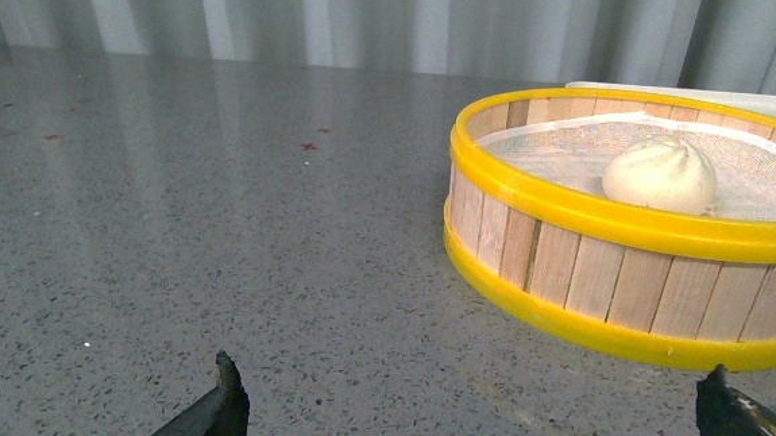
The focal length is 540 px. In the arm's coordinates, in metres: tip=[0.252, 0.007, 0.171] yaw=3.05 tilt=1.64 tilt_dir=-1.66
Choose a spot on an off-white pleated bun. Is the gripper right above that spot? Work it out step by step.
Off-white pleated bun: pixel (661, 174)
Spot straight below the gripper: below the picture
Error right in the picture: about 0.116 m
Error up in the picture: about 0.188 m
Picture right, in the arm's axes = (cos(yaw), sin(yaw)) = (cos(3.05), sin(3.05)) = (-0.996, 0.091)
Picture up, in the arm's axes = (-sin(yaw), cos(yaw)) = (-0.091, -0.996)
Move = error right * picture right + error up * picture up = 0.116 * (-0.996, 0.091) + 0.188 * (-0.091, -0.996) = (-0.133, -0.177) m
Target = tip + move = (0.252, 0.007) + (-0.133, -0.177) = (0.119, -0.170) m
Length of the move = sqrt((-0.133)^2 + (-0.177)^2) = 0.221 m
Lined up (within 0.02 m)? 0.221 >= 0.02, so no
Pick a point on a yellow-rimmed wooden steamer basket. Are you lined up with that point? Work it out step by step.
Yellow-rimmed wooden steamer basket: pixel (622, 277)
Spot straight below the gripper: below the picture
Error right in the picture: about 0.073 m
Error up in the picture: about 0.111 m
Picture right, in the arm's axes = (cos(yaw), sin(yaw)) = (cos(3.05), sin(3.05)) = (-0.996, 0.091)
Picture up, in the arm's axes = (-sin(yaw), cos(yaw)) = (-0.091, -0.996)
Move = error right * picture right + error up * picture up = 0.073 * (-0.996, 0.091) + 0.111 * (-0.091, -0.996) = (-0.083, -0.104) m
Target = tip + move = (0.252, 0.007) + (-0.083, -0.104) = (0.169, -0.097) m
Length of the move = sqrt((-0.083)^2 + (-0.104)^2) = 0.133 m
Lined up (within 0.02 m)? 0.133 >= 0.02, so no
